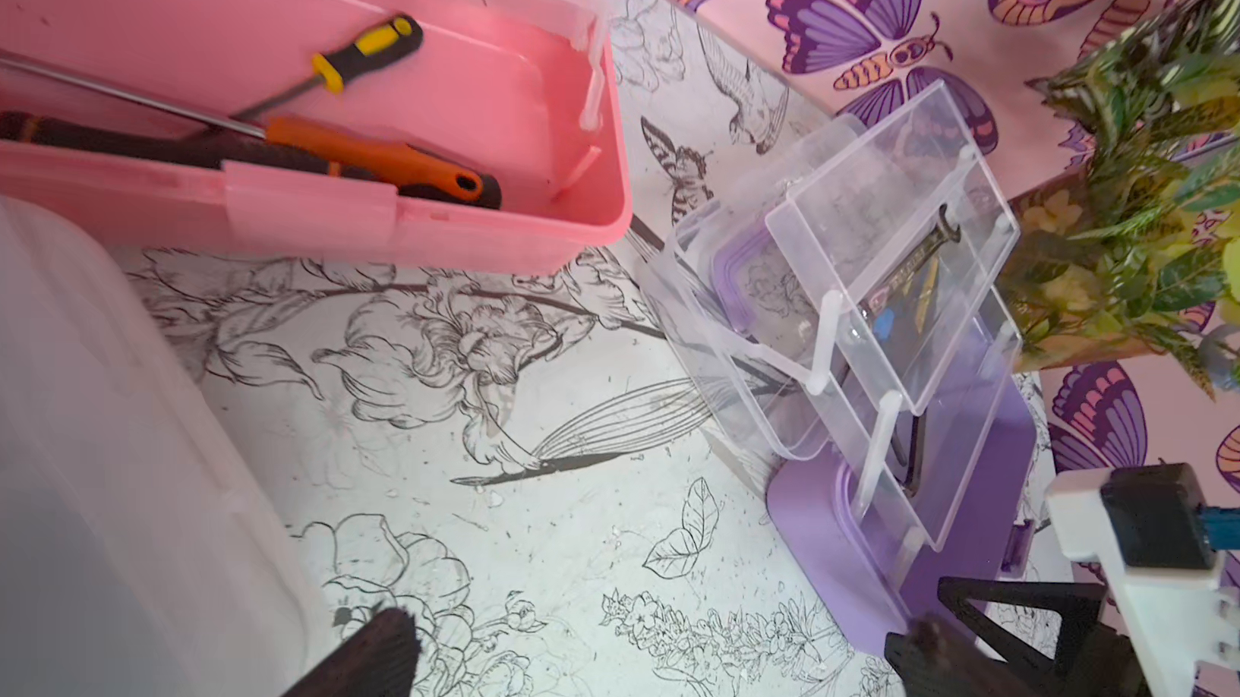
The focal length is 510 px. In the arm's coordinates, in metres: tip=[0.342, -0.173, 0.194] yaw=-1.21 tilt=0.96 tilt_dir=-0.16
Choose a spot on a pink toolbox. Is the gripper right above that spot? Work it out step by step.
Pink toolbox: at (289, 219)
Spot straight below the gripper: (439, 577)
Error right in the picture ≈ -0.078 m
Error up in the picture ≈ 0.113 m
Picture right, in the arm's axes = (cos(yaw), sin(yaw)) = (cos(-1.21), sin(-1.21)) = (0.353, -0.936)
Picture up, in the arm's axes = (-sin(yaw), cos(yaw)) = (0.936, 0.353)
Move = error right × picture right + error up × picture up = -0.078 × (0.353, -0.936) + 0.113 × (0.936, 0.353) = (0.078, 0.113) m
New position = tip + move = (0.342, -0.173) + (0.078, 0.113) = (0.420, -0.060) m
Distance to move = √(0.078² + 0.113²) = 0.137 m
Lined up (within 0.02 m)? 0.137 ≥ 0.02, so no
